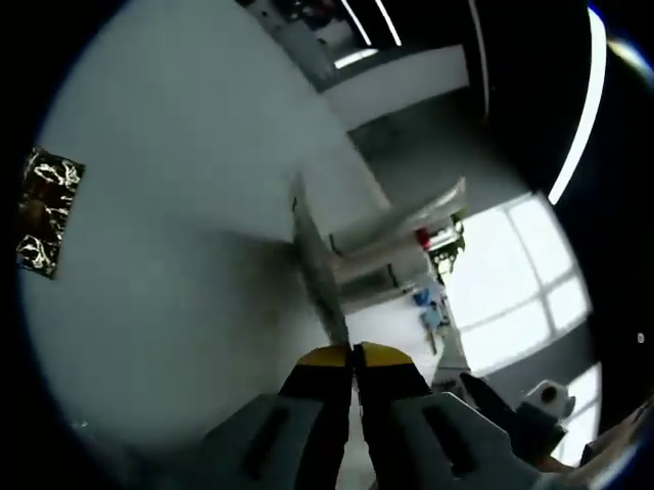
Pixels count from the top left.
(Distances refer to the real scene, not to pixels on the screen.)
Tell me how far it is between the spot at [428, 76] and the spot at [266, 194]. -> 2.86 m
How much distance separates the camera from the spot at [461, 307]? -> 2.03 m
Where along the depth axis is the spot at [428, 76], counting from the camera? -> 1.87 m
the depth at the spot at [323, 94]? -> 2.01 m
